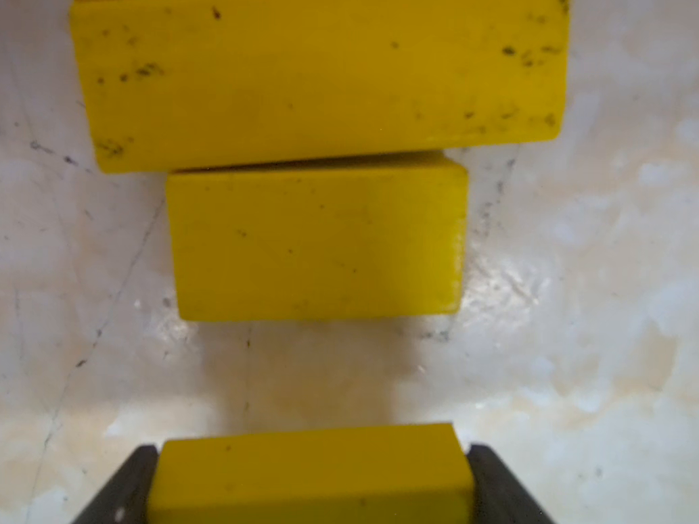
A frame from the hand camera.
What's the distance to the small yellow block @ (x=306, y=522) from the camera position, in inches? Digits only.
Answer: 3.4
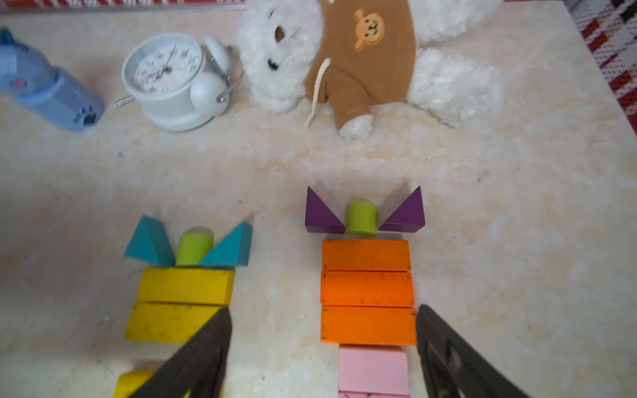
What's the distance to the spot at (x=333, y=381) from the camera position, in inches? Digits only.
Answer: 8.0
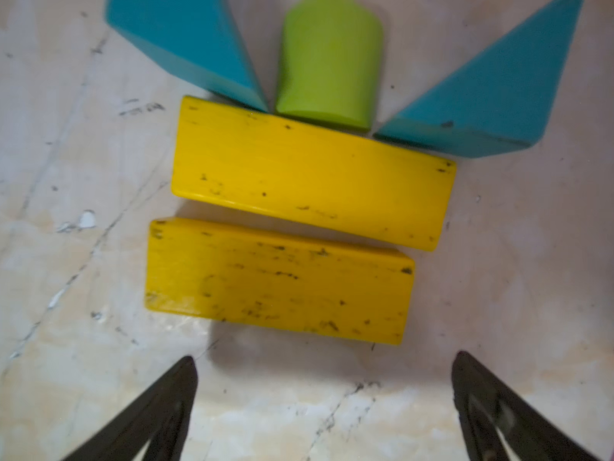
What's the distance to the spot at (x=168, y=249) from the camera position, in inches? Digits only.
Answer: 3.5
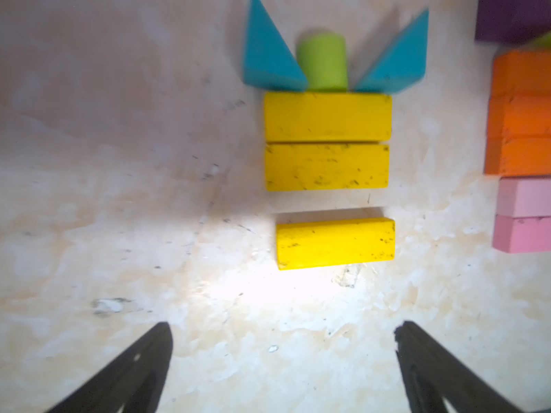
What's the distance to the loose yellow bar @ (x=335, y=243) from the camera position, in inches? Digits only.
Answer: 6.7
